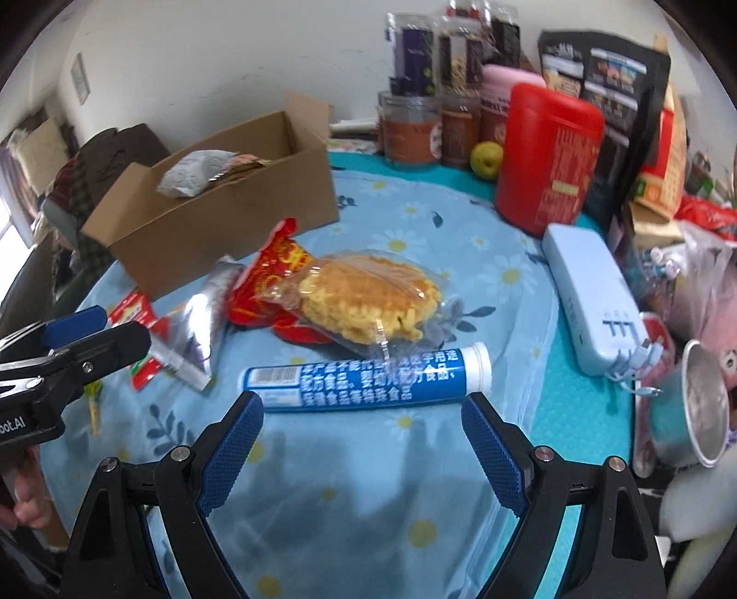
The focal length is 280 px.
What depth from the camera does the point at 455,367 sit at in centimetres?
14.2

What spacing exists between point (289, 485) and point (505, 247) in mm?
259

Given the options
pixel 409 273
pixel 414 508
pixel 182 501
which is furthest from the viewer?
pixel 409 273

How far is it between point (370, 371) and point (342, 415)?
0.037 m

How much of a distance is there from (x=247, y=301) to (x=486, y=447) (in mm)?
175

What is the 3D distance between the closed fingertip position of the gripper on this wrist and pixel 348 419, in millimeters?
42

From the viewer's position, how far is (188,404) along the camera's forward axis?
0.174 metres

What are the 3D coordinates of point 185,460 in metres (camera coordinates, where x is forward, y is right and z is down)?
(0.064, -0.052, 0.043)

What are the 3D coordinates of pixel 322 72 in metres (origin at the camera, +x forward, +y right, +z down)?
(0.442, -0.087, -0.523)

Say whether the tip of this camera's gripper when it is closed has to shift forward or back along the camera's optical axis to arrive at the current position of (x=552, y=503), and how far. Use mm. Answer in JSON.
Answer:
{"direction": "back", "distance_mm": 83}

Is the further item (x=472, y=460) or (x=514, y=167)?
(x=514, y=167)

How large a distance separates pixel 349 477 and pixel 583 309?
194 millimetres

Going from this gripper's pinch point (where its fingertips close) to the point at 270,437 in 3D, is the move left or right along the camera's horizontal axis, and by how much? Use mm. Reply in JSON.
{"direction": "left", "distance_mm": 59}

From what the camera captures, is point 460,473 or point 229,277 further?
point 229,277

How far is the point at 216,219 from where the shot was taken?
8.66 inches

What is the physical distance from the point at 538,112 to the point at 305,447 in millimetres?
313

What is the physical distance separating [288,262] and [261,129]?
0.309 m

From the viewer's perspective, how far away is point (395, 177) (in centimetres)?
34.6

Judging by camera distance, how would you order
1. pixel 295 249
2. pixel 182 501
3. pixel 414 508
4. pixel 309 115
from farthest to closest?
pixel 309 115 → pixel 295 249 → pixel 414 508 → pixel 182 501

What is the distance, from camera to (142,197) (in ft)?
0.889

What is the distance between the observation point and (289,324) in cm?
19.7

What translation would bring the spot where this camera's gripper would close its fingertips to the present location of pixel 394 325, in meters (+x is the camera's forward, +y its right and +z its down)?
(0.015, 0.015, -0.031)

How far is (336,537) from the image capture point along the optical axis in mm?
118

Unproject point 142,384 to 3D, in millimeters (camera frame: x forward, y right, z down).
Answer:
(182, -188, 60)

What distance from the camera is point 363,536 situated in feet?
0.384

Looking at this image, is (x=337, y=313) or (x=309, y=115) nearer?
(x=337, y=313)

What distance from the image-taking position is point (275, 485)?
0.139 metres
